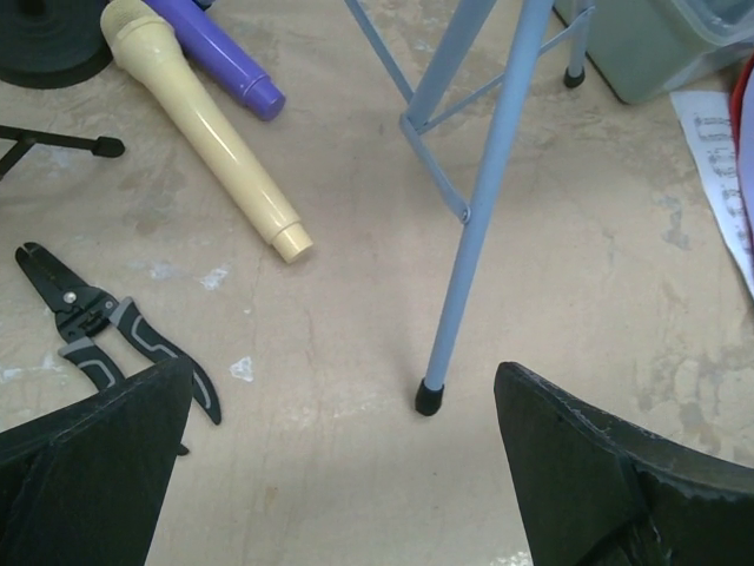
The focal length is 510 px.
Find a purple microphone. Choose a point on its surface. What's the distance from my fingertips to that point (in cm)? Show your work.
Where the fingertips would meet: pixel (343, 369), depth ≈ 14.8 cm
Purple microphone: pixel (210, 47), depth ≈ 39.6 cm
Ahead = object depth − fingertip depth = 39.6 − 14.8 = 24.8 cm
Right of the fingertips ≈ -11.6 cm
Down from the fingertips ≈ -21.0 cm
Straight-line distance = √(ahead² + right² + down²) = √(24.8² + (-11.6)² + (-21.0)²) = 34.5 cm
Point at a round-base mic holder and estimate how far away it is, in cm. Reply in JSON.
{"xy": [33, 40], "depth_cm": 37.4}
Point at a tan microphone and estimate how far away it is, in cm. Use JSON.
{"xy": [138, 32], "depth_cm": 36.7}
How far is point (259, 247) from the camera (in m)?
0.385
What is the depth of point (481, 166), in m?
0.273
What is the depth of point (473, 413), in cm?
38.6
